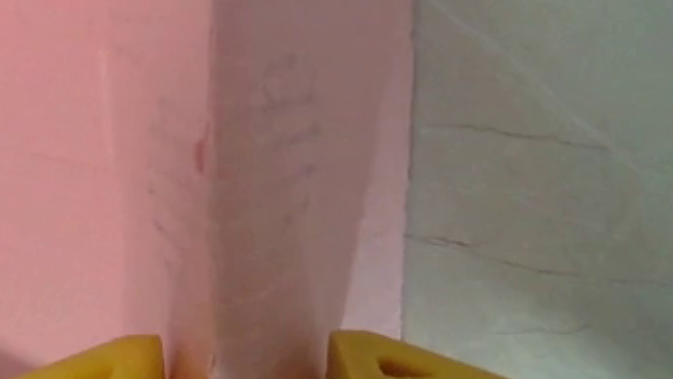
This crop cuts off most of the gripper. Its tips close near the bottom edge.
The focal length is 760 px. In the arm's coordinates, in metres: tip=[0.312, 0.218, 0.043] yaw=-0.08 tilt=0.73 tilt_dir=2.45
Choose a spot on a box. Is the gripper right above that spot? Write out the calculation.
Box: at (277, 167)
Where the gripper would land: (242, 376)
Offset right in the picture ~ 0.007 m
Offset up in the picture ~ 0.027 m
Picture right, in the arm's axes = (cos(yaw), sin(yaw)) = (cos(-0.08), sin(-0.08)) = (0.997, -0.080)
Picture up, in the arm's axes = (-sin(yaw), cos(yaw)) = (0.080, 0.997)
Move = offset right * picture right + offset up * picture up = 0.007 * (0.997, -0.080) + 0.027 * (0.080, 0.997) = (0.009, 0.026) m
Target = tip + move = (0.312, 0.218) + (0.009, 0.026) = (0.321, 0.244) m
Distance to move = sqrt(0.009**2 + 0.026**2) = 0.028 m
Lined up (within 0.02 m)? 0.028 >= 0.02, so no
